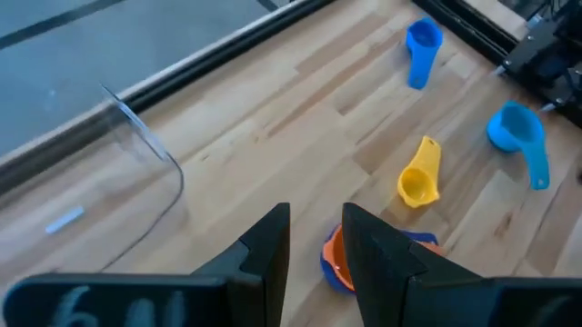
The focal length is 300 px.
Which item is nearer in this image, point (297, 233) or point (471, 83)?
point (297, 233)

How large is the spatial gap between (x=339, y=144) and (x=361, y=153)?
34 mm

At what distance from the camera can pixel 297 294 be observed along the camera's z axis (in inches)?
13.28

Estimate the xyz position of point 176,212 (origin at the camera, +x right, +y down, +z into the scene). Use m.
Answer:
(-0.140, 0.055, 0.353)

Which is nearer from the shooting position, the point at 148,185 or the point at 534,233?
the point at 148,185

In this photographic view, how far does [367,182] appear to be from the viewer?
41.2cm

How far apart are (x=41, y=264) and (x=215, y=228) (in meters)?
0.180

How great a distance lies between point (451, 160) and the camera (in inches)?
17.78

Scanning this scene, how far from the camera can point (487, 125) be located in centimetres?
48.4

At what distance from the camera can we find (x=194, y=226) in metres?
0.350

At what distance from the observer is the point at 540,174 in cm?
42.8

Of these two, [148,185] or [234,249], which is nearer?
[234,249]

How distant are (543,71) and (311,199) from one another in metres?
0.487

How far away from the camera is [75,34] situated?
4.785 ft

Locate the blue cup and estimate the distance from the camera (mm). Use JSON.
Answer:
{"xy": [422, 41], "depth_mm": 527}

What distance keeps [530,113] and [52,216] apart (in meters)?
0.678

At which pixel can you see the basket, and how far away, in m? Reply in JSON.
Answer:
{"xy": [160, 156], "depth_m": 0.377}

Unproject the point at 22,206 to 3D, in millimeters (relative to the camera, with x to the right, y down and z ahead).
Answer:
(-303, 46, 326)

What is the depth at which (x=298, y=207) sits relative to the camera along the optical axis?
0.380 m
